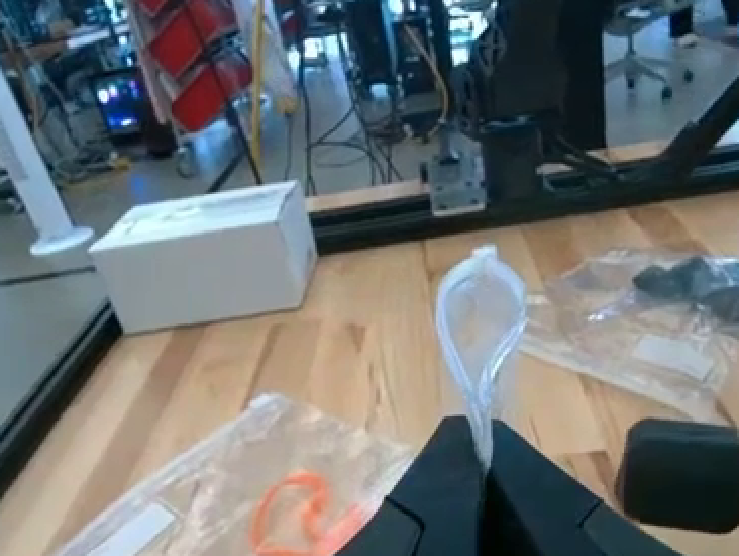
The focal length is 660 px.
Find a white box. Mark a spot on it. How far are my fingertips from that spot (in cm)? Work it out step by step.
Where the fingertips would meet: pixel (480, 452), depth ≈ 11.0 cm
White box: pixel (204, 259), depth ≈ 51.7 cm
Ahead = object depth - fingertip depth = 51.7 - 11.0 = 40.7 cm
Right of the fingertips ≈ -18.0 cm
Down from the fingertips ≈ -8.1 cm
Total distance = √(ahead² + right² + down²) = √(40.7² + (-18.0)² + (-8.1)²) = 45.2 cm
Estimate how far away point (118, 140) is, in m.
3.780
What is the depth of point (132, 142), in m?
3.804
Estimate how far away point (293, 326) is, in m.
0.518
